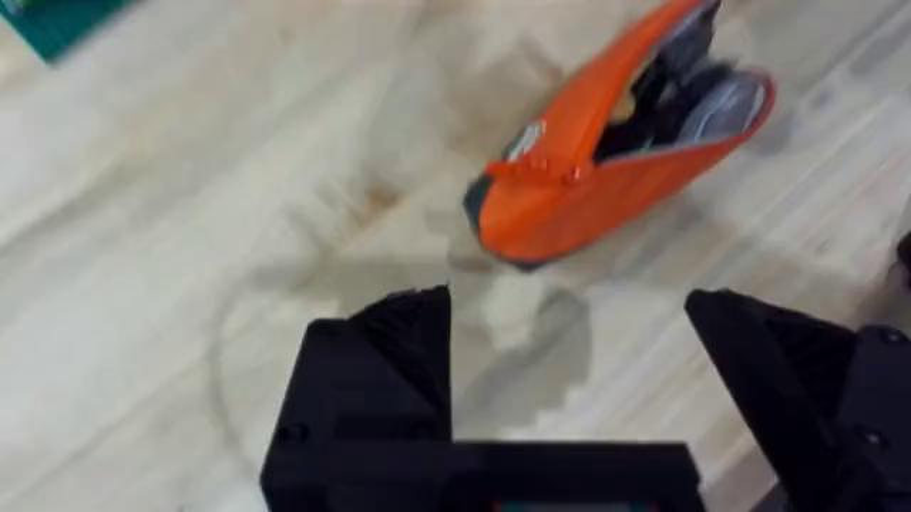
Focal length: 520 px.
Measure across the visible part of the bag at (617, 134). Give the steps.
Actual span: about 22.5 cm
Edges: (477, 237), (718, 61)
Span in pixels = sqrt((718 - 477)^2 + (237 - 61)^2) = 298 px
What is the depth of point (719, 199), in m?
0.429
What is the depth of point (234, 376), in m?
0.361
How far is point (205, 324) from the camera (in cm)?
36.1
